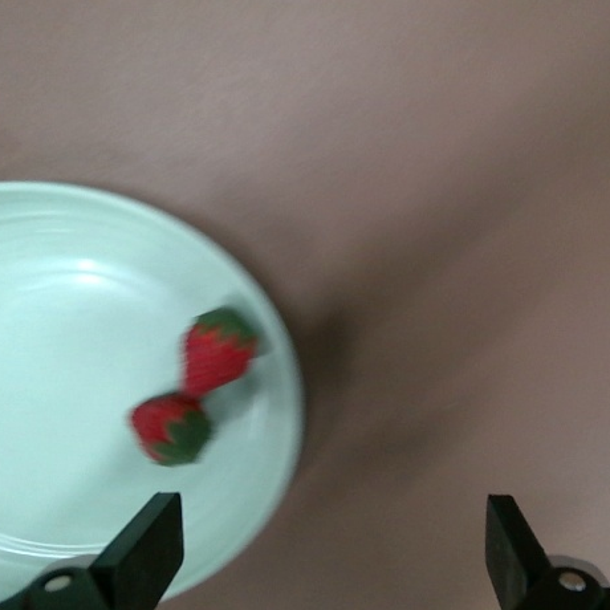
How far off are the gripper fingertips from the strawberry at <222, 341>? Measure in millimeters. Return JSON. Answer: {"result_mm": 90}
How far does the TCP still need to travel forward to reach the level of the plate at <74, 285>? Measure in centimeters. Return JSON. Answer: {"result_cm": 6.3}
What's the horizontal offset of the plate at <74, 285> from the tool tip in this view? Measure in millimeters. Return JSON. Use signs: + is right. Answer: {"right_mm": -117}
